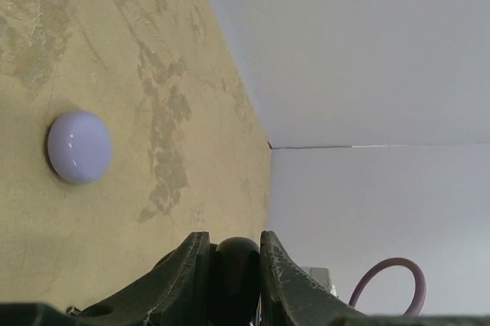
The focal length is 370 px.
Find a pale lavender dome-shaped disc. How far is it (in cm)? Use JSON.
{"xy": [79, 135], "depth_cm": 23.6}
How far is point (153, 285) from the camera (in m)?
0.089
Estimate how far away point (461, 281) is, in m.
0.807
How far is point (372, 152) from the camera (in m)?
0.965
